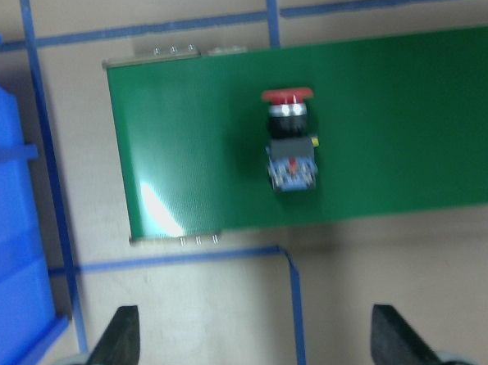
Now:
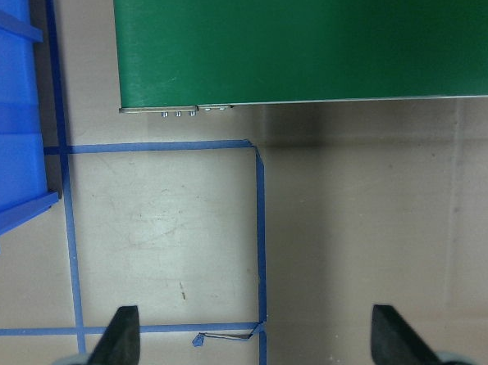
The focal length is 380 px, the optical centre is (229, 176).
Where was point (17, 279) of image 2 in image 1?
hidden
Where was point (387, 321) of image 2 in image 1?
on the gripper
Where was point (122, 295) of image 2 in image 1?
hidden
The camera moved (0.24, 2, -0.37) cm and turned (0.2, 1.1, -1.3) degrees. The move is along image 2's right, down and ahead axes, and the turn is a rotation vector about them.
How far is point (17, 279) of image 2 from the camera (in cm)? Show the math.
Match in image 1: hidden, so can't triangulate
Estimated depth ≈ 48.8 cm
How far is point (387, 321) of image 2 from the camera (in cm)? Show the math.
Match in image 1: it moves with the camera, so can't triangulate
Estimated depth ≈ 13.1 cm
